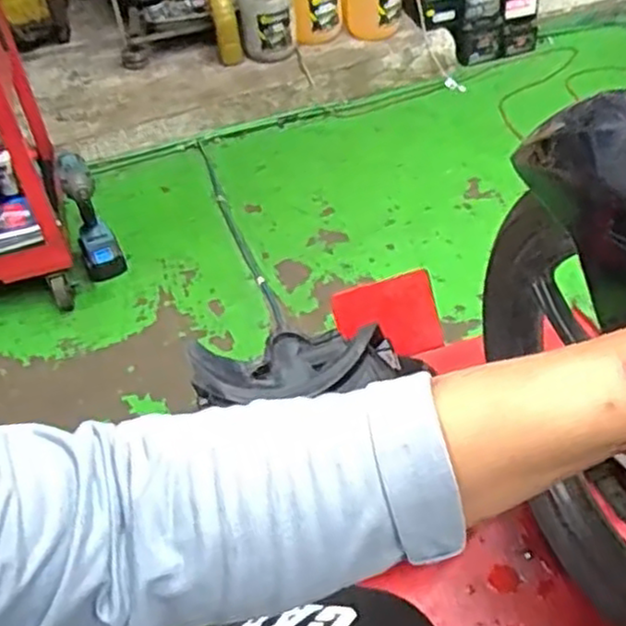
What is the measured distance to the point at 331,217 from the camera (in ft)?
5.369

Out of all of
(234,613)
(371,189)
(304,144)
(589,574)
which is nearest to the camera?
(234,613)

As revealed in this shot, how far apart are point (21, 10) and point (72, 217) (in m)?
0.938

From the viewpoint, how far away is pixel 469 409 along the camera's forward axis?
0.299 meters

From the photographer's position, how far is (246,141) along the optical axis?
6.500 ft

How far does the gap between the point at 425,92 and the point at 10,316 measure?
130.7 centimetres

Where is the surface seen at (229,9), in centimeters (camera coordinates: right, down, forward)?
(-24.2, -87.7, 209.4)

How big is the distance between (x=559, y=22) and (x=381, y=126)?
0.826 metres

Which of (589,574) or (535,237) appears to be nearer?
(535,237)

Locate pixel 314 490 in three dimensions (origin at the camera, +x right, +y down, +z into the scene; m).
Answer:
(0.001, 0.076, 0.311)

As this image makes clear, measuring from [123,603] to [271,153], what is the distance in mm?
1680

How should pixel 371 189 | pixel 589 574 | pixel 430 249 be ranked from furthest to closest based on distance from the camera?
pixel 371 189
pixel 430 249
pixel 589 574

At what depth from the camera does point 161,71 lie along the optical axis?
2.176m

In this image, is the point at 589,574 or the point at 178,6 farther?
the point at 178,6

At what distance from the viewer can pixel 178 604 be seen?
33.4 cm

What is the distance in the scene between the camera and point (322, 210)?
1.655m

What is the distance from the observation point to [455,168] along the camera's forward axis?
176.8 cm

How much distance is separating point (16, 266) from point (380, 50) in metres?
1.255

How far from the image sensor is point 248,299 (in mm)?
1477

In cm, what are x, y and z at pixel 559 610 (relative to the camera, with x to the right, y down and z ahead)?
(27.1, 32.8, 79.7)

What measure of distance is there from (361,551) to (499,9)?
2.163 m

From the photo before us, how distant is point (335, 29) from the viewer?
211.0 cm

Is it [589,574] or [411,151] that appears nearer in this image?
[589,574]
